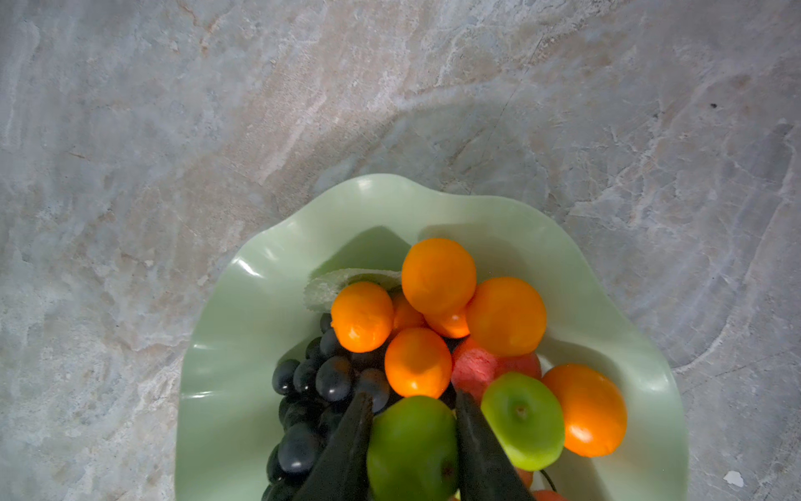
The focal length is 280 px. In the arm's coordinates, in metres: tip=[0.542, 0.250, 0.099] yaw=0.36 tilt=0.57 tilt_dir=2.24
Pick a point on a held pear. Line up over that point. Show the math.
Held pear: at (412, 447)
Spot straight below the gripper: (408, 407)
Error right in the image ≈ 0.004 m
Error up in the image ≈ -0.004 m
Image right, in the arm's axes = (cos(yaw), sin(yaw)) = (cos(0.36), sin(0.36)) = (0.936, 0.352)
Image up, in the arm's axes = (-sin(yaw), cos(yaw)) = (-0.352, 0.936)
Move = error right × image right + error up × image up = 0.004 × (0.936, 0.352) + (-0.004) × (-0.352, 0.936) = (0.005, -0.002) m
Target = tip + move = (0.542, 0.250) + (0.005, -0.002) = (0.547, 0.248) m
Distance to move = √(0.005² + (-0.002)²) = 0.005 m
Lined up before moving (within 0.02 m)? 0.005 < 0.02, so yes
